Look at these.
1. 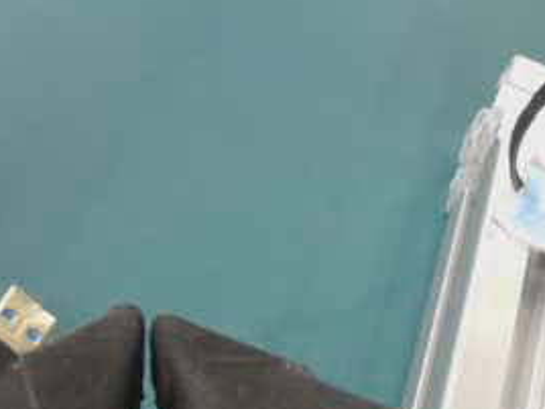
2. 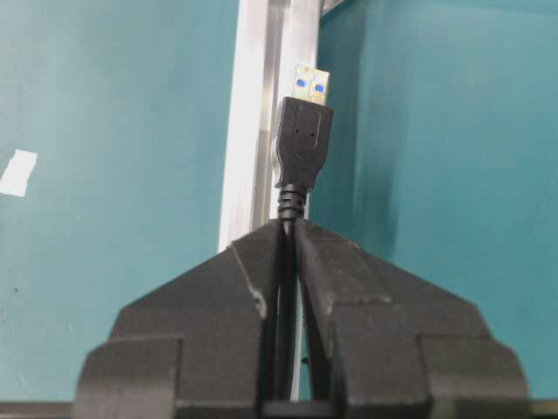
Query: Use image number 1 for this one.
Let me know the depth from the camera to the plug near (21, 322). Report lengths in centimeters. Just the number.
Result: 25.4
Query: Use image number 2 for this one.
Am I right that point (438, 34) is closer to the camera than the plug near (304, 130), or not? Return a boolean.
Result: false
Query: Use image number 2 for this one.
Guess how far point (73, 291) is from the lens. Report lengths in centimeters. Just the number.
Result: 20.5
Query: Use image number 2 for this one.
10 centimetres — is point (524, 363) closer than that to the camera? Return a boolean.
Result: false
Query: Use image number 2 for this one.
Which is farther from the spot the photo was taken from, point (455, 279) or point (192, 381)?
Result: point (455, 279)
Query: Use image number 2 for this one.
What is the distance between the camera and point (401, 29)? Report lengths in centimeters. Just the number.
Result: 23.3
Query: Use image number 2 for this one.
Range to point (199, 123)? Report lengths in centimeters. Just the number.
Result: 22.1
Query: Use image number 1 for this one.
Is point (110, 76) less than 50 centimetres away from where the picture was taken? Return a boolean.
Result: true
